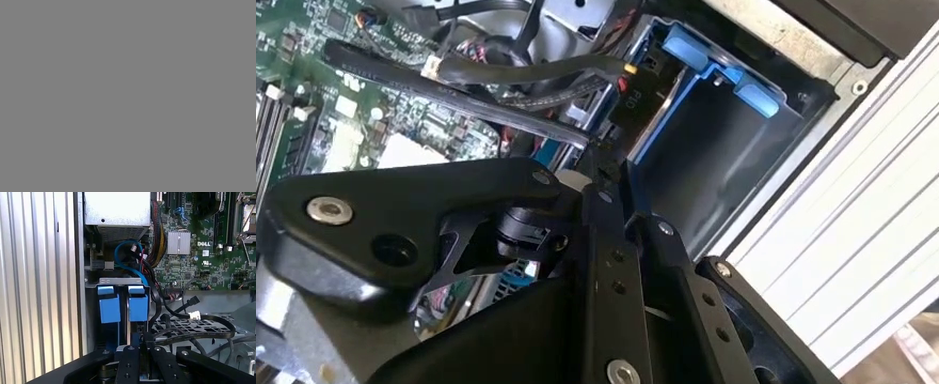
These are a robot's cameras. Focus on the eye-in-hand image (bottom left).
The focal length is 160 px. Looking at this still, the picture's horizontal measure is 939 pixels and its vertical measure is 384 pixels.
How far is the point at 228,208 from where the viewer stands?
10.92 inches

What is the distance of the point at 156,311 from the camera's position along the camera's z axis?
210 mm

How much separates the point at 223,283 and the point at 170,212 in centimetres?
17.8

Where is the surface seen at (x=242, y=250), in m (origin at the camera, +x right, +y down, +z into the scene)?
(0.230, -0.079, 0.316)

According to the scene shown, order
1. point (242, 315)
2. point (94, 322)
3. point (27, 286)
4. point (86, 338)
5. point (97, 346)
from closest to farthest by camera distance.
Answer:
1. point (86, 338)
2. point (94, 322)
3. point (97, 346)
4. point (242, 315)
5. point (27, 286)

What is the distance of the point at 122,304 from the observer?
0.179 m

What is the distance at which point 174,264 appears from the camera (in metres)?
0.307

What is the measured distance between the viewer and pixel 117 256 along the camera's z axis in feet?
0.737

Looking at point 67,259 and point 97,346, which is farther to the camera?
point 67,259

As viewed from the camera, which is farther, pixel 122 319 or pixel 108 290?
pixel 122 319

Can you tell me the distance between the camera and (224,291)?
0.337 m

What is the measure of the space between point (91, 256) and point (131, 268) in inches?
2.70

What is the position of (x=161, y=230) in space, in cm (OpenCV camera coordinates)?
(4.7, -8.3, 22.1)

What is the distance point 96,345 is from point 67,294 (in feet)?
0.403

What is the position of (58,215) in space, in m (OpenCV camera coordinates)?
(-0.132, -0.140, 0.296)

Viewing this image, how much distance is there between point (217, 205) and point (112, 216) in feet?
0.579

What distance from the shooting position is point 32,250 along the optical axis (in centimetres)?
29.7

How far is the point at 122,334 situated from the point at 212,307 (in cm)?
23.3

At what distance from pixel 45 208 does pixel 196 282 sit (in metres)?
0.323

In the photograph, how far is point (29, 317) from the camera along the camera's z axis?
0.311 metres

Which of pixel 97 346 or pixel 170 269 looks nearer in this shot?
pixel 97 346

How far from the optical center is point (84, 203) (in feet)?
0.477

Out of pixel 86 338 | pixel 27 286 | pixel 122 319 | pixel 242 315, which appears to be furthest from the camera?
pixel 27 286
